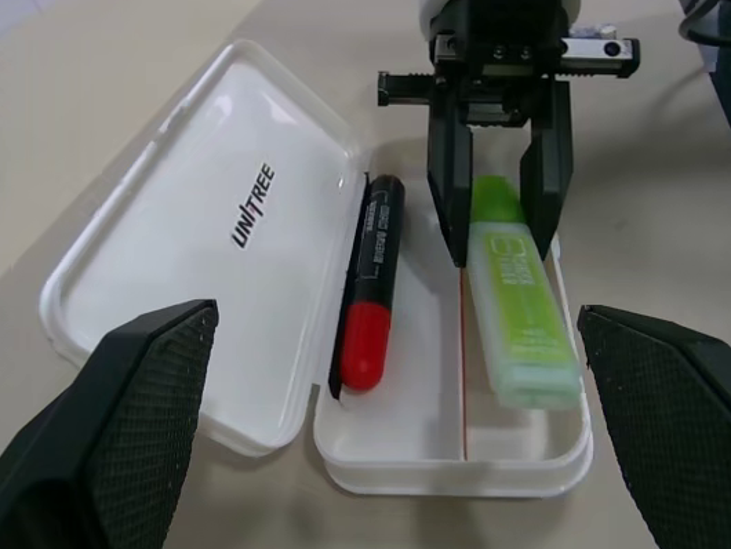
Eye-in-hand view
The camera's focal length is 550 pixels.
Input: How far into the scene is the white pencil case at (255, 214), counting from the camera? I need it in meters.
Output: 0.214 m from the camera.
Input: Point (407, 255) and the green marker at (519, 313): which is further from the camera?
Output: point (407, 255)
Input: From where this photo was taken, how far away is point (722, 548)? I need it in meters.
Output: It's 0.063 m away.
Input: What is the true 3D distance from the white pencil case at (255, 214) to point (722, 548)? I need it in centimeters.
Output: Just about 18.2 cm.
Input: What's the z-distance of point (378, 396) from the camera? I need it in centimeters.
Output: Somewhere near 19.6 cm.
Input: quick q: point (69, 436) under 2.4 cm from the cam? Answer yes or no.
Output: no
